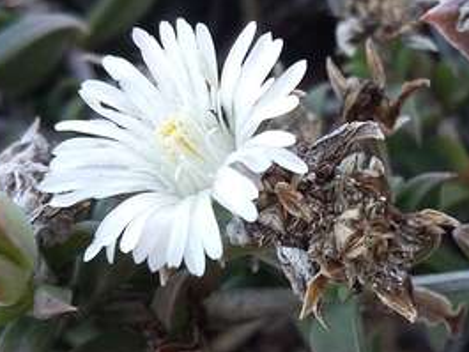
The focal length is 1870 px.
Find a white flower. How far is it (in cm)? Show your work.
Location: (176, 144)
Opposite edges: (87, 257), (271, 38)
Size in the image = sqrt((271 - 87)**2 + (257 - 38)**2) = 286 px
Physical size ~ 2.9 cm
Depth = focal length * physical size / size in the image = 1870 * 2.9 / 286 = 19.0 cm
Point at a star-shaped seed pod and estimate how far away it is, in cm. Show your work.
Location: (345, 223)
Opposite edges: (271, 172), (441, 305)
Size in the image = sqrt((441 - 271)**2 + (305 - 172)**2) = 216 px
Physical size ~ 2.2 cm
Depth = focal length * physical size / size in the image = 1870 * 2.2 / 216 = 19.0 cm
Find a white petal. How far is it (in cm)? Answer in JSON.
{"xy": [234, 66], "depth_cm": 18.7}
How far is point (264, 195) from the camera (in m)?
0.187
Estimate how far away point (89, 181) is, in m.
0.187
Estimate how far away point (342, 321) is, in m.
0.201
